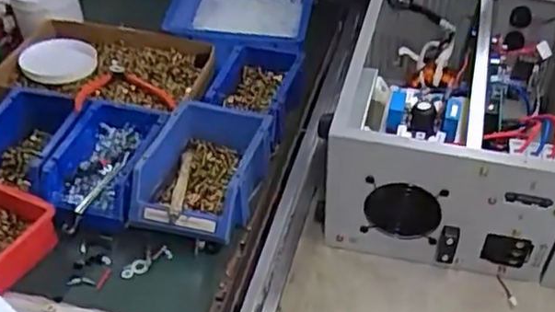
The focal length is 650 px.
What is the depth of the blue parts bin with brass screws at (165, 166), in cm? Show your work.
Opposite edges: (214, 105), (187, 236)
Real size ≈ 16.7 cm
Size in pixels = √((214 - 187)² + (236 - 105)²) = 134 px
Distance = focal length × real size / size in pixels = 650 × 16.7 / 134 = 81.0 cm
